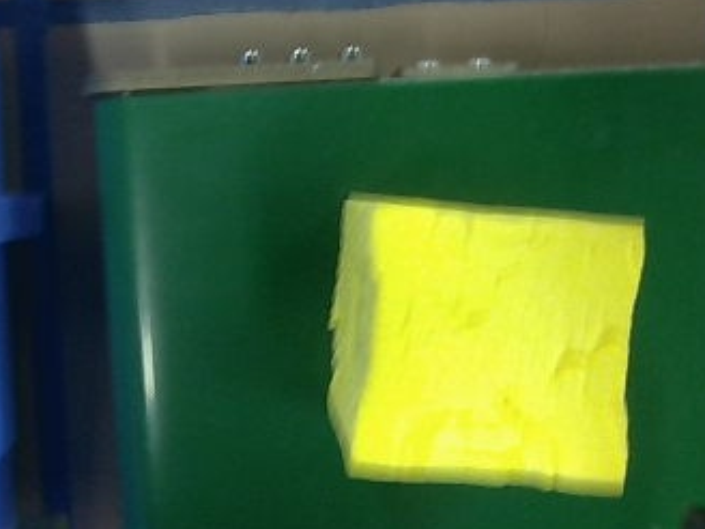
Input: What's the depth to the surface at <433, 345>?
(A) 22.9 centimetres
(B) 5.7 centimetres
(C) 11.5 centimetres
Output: A
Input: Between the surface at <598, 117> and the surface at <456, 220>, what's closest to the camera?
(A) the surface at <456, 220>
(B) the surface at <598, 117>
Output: A
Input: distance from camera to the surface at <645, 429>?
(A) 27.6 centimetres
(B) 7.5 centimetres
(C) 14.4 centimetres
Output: A
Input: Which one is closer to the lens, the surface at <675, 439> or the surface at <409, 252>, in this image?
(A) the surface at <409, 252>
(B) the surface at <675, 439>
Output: A
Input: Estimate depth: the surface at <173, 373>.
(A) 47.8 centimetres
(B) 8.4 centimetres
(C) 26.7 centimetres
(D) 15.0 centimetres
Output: C
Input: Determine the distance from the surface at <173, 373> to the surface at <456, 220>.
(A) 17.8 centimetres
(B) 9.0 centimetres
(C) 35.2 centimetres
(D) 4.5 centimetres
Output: B
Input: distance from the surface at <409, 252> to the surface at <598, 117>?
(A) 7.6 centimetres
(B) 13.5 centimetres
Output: A
